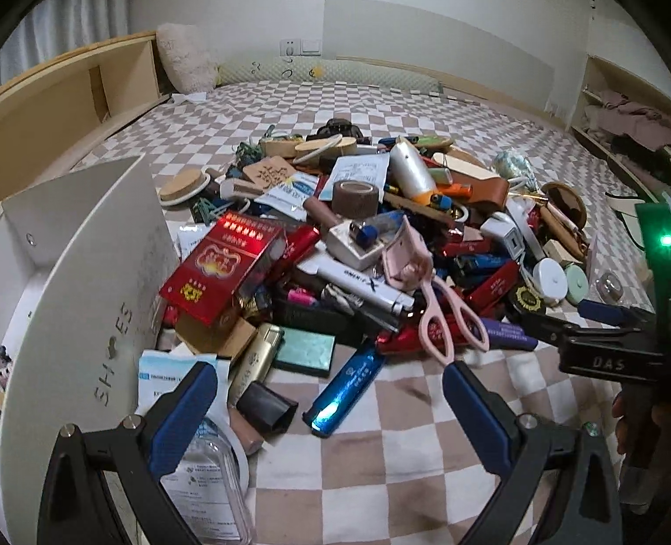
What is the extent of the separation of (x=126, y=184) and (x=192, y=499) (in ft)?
0.635

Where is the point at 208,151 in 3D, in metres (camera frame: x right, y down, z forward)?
(-0.227, -0.223, 0.416)

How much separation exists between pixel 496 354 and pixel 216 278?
228 mm

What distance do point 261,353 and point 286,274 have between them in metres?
0.074

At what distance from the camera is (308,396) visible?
171 millimetres

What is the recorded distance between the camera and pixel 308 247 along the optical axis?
0.223 metres

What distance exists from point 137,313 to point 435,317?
0.667ft

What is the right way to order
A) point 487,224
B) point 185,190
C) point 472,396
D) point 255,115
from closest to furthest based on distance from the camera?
point 472,396 < point 487,224 < point 185,190 < point 255,115

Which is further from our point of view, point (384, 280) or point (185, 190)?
point (185, 190)

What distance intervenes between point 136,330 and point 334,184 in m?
0.199

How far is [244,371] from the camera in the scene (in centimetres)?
16.4

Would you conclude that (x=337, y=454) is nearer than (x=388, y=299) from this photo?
Yes

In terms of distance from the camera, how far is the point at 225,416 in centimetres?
12.6

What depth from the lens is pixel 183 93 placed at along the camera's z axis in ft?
2.205

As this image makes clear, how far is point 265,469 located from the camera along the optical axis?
128mm

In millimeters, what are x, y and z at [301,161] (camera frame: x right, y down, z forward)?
(-45, -152, 347)

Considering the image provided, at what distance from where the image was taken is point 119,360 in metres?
0.117

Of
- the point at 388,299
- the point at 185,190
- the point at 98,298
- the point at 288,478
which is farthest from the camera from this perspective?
the point at 185,190

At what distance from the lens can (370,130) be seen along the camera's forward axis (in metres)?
0.496

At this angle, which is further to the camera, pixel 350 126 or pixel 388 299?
pixel 350 126

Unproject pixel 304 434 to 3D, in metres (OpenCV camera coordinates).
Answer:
(-0.019, 0.103, 0.149)

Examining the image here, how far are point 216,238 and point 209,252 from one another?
1.4cm

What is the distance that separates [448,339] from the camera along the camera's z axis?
6.42 inches
